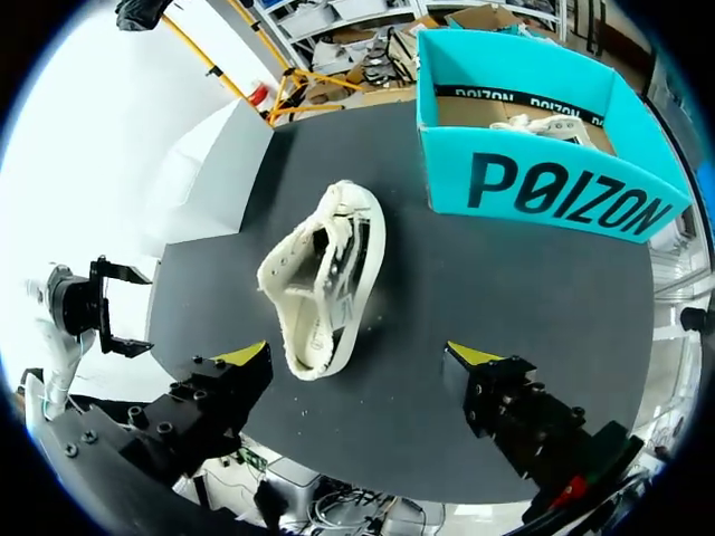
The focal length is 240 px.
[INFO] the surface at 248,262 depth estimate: 39.8 cm
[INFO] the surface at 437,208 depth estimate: 29.1 cm
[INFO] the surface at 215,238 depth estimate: 45.9 cm
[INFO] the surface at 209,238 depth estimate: 46.8 cm
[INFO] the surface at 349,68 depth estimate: 159.5 cm
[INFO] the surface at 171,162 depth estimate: 51.1 cm
